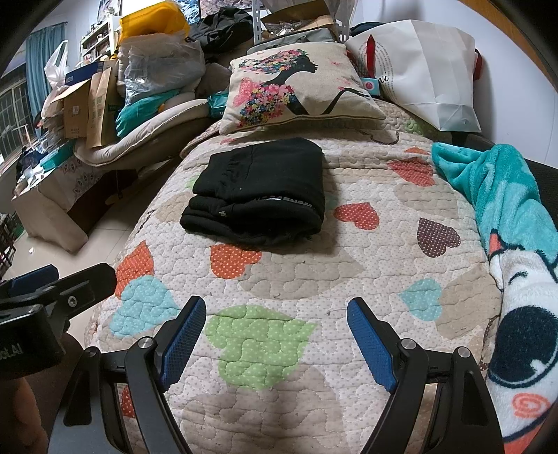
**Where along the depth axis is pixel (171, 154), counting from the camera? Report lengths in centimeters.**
approximately 59.6 cm

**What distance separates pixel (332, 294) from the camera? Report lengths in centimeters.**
approximately 20.3 cm

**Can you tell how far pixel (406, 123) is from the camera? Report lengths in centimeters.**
approximately 47.0 cm

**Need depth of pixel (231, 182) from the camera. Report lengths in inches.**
approximately 10.0 in

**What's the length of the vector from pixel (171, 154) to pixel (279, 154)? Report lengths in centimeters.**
approximately 49.1 cm

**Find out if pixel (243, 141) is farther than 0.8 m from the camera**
no

